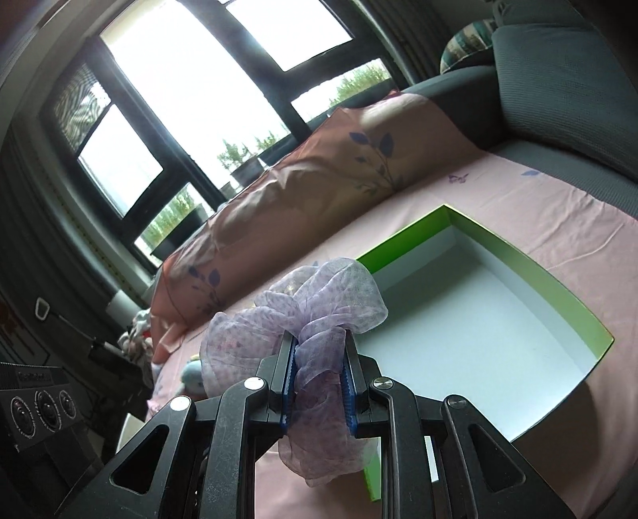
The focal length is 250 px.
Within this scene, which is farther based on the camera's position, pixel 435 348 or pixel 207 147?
pixel 207 147

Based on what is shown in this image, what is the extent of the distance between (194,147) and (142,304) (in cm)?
98.6

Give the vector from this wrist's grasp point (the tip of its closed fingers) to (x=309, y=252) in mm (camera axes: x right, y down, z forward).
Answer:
(-18, -84, 448)

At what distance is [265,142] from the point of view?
118.8cm

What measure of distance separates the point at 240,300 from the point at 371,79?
1.34m

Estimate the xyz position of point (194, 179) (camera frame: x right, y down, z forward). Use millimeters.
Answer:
(-646, -498, 1122)

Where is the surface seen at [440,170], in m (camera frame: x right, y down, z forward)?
(0.297, -0.246, 0.501)

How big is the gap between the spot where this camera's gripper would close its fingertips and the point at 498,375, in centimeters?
18.4

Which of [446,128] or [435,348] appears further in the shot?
[446,128]

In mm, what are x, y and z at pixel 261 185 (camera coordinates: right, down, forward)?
(-150, -238, 630)

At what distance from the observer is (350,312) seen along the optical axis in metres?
0.10

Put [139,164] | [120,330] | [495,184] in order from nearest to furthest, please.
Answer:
[495,184], [139,164], [120,330]

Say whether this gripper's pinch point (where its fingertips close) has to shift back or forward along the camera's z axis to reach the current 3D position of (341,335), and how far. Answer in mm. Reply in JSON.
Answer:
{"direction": "back", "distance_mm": 34}

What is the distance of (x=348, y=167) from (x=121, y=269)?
144.4cm

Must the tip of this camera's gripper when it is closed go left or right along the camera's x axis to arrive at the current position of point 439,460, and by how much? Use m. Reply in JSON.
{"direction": "right", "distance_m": 0.038}

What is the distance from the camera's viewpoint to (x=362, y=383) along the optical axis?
7.9cm

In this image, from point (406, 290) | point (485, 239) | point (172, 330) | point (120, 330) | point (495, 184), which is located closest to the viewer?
point (485, 239)

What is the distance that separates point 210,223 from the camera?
665 mm

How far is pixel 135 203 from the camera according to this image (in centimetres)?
111.0

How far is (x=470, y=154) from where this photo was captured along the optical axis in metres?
0.48

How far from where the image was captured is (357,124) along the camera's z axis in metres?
0.52

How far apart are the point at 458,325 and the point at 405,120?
50.8 centimetres

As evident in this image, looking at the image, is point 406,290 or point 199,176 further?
point 199,176

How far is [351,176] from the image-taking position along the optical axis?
21.99 inches

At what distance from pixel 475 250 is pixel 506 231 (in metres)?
0.09

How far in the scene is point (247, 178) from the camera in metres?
1.29

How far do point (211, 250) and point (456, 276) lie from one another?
60.5 centimetres
